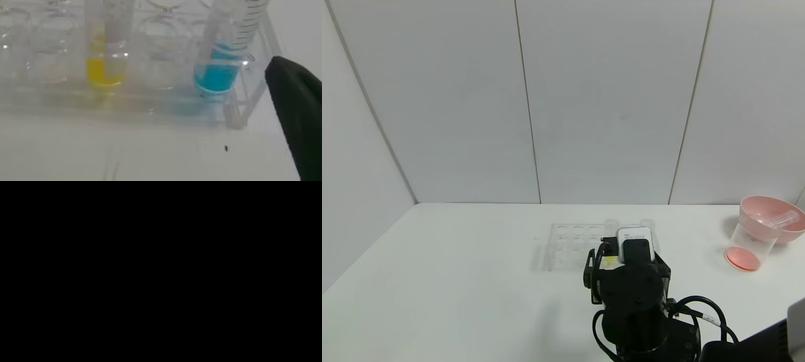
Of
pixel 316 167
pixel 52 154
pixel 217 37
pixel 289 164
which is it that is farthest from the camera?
pixel 289 164

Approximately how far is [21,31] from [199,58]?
123mm

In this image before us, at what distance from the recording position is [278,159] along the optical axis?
0.268 m

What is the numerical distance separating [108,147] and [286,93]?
164mm

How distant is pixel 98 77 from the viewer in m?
0.241

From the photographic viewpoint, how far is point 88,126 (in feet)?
0.858

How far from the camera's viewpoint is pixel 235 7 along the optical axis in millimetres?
204

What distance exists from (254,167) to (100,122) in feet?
0.358

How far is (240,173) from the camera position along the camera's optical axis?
257mm

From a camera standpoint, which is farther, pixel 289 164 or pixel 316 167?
pixel 289 164

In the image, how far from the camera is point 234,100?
0.944 ft

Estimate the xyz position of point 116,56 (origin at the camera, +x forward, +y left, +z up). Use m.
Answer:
(0.231, 0.028, 0.022)

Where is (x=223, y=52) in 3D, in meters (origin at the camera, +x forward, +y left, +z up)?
(0.232, -0.037, 0.023)

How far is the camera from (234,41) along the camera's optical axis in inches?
8.75

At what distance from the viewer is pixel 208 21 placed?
0.227 metres

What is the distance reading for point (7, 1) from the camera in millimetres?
240

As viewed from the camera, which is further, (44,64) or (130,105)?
(130,105)

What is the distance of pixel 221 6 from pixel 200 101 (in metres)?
0.092

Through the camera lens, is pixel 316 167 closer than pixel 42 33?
Yes

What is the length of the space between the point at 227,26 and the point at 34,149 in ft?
0.489

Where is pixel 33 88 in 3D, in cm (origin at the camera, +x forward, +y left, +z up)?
(26.7, 9.7, 0.1)

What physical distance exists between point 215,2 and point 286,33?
0.160 m

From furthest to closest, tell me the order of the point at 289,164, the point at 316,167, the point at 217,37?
the point at 289,164 → the point at 217,37 → the point at 316,167
